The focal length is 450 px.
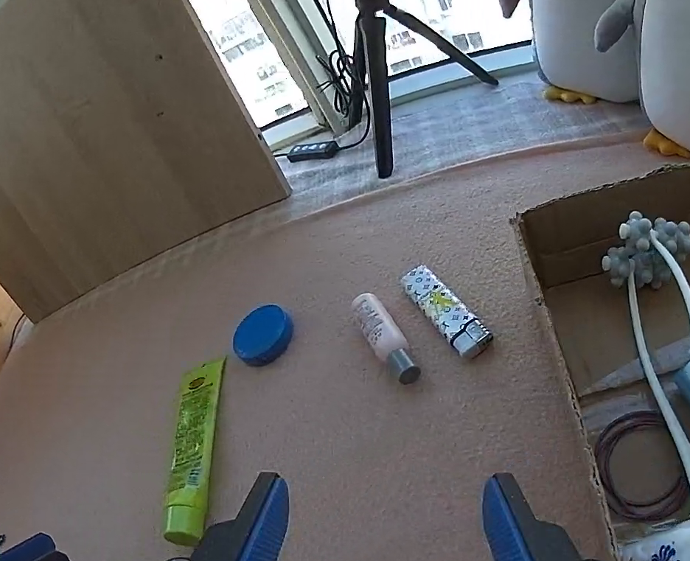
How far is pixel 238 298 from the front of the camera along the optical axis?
0.408 meters

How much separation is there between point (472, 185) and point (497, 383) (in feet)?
0.622

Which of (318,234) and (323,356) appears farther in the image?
(318,234)

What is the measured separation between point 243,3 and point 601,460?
556mm

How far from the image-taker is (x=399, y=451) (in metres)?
0.242

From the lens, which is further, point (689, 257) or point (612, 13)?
point (612, 13)

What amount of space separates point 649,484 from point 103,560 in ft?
1.279

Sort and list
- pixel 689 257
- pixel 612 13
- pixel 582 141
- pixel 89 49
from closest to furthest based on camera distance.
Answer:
pixel 689 257 < pixel 612 13 < pixel 582 141 < pixel 89 49

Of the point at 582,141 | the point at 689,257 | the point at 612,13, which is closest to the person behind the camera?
the point at 689,257

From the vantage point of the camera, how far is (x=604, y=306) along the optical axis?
236 millimetres

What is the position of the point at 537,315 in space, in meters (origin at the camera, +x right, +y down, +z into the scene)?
(0.117, 0.019, 0.261)

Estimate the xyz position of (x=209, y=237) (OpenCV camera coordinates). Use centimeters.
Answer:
(-15.9, -5.5, 52.1)

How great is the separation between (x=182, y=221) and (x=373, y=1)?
1.070 ft

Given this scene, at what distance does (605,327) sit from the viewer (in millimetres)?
227

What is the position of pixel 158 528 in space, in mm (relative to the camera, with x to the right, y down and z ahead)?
(-143, 174, 279)

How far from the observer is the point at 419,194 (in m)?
0.391

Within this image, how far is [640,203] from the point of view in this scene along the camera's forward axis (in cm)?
22.1

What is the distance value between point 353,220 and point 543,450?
26.2 centimetres

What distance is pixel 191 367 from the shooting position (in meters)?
0.377

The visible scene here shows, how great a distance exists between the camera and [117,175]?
0.494 m

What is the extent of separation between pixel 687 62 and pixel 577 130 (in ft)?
0.474

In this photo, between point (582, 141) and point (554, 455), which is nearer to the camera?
point (554, 455)

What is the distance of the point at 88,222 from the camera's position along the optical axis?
541mm
